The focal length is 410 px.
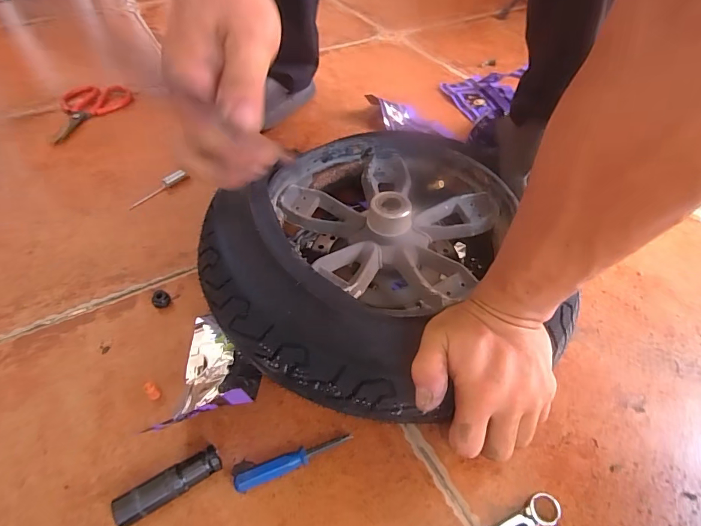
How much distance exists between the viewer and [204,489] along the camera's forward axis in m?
0.318

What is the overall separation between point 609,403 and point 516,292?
190mm

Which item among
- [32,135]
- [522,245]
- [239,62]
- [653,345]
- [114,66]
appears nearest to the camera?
[239,62]

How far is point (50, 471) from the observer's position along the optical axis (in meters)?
0.322

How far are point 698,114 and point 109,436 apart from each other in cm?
43.1

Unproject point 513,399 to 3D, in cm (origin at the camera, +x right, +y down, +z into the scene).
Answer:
(11.2, 9.4, 28.2)

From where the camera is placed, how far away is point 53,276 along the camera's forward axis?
17.49 inches

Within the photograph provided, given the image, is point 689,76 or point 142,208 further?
point 142,208

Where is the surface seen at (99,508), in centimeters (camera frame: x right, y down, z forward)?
(-18.9, 18.5, 30.9)

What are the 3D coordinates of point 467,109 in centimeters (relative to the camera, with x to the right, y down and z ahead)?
(20.5, -26.9, 71.9)

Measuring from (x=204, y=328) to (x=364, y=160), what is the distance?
269 millimetres

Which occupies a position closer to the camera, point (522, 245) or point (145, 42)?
point (522, 245)

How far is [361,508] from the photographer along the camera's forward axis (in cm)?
30.8

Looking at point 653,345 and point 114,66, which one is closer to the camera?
point 653,345

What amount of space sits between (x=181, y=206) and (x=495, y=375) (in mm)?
451

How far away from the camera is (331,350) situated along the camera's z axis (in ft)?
0.996

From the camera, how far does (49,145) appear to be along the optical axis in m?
0.623

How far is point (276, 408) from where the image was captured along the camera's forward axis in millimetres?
363

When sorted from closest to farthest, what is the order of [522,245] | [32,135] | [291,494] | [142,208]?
1. [522,245]
2. [291,494]
3. [142,208]
4. [32,135]

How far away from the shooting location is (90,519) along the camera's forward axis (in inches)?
11.94

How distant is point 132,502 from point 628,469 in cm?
38.2

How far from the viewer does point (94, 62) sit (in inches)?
49.09

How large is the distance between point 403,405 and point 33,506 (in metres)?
0.288
